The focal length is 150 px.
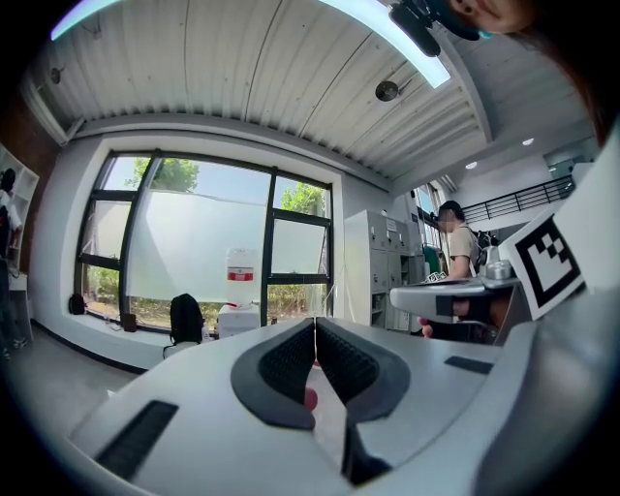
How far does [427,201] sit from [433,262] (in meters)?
2.954

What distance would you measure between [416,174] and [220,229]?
10.047 feet

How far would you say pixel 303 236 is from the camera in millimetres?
1986

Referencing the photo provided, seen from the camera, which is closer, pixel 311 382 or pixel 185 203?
pixel 311 382

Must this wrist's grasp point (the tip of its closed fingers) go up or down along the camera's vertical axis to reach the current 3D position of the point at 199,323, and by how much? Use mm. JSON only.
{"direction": "down", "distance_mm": 686}

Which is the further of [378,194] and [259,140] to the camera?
[378,194]

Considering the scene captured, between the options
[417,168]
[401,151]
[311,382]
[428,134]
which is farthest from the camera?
[417,168]

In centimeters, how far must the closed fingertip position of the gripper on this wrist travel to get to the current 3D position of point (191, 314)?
161.9

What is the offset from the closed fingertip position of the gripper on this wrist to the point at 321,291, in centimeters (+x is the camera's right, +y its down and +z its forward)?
(13.2, 58.2, 190.2)

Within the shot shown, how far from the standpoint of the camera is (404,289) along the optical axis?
138 millimetres

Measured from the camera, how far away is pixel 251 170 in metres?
1.792

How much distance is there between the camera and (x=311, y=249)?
201.6cm

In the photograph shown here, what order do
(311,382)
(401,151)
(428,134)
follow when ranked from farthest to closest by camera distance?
(401,151) → (428,134) → (311,382)

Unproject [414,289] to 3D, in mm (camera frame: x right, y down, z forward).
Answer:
(105, 44, 129)

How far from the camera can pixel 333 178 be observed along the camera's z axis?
6.999ft

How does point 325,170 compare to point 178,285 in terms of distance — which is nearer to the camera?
point 178,285

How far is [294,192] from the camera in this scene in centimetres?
204.0

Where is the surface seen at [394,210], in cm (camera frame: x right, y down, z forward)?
(161.1, -68.7, 256.9)

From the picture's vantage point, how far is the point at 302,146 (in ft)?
5.548

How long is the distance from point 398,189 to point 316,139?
5.672 feet

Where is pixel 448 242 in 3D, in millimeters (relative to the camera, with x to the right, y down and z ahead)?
(5564, -143, 4689)

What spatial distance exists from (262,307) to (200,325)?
677 mm

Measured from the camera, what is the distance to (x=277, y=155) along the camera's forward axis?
166.3cm

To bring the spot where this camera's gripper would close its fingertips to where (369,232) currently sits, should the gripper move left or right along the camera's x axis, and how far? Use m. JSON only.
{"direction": "right", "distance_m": 0.616}

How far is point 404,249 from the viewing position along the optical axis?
1757 mm

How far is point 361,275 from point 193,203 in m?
2.119

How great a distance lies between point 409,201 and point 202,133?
396.3cm
